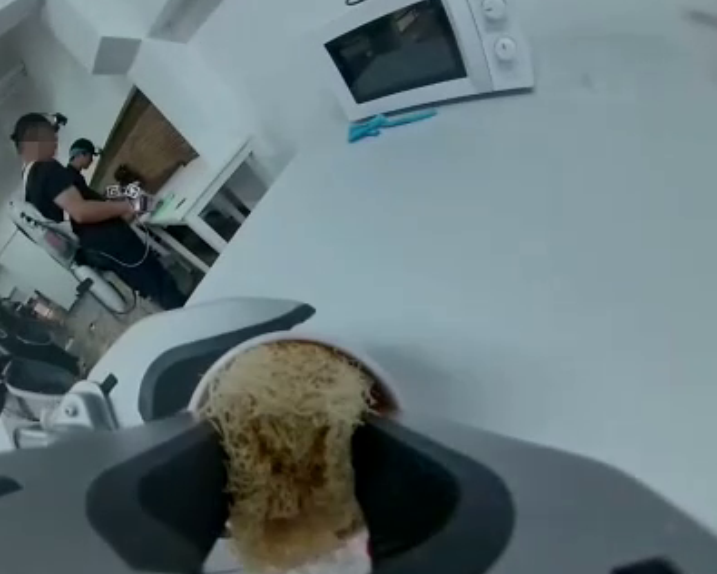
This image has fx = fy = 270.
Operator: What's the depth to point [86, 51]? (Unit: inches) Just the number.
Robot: 25.9
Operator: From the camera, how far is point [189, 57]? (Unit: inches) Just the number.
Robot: 37.1
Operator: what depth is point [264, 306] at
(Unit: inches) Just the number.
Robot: 4.8
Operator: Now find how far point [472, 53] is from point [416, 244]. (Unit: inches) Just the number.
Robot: 15.1
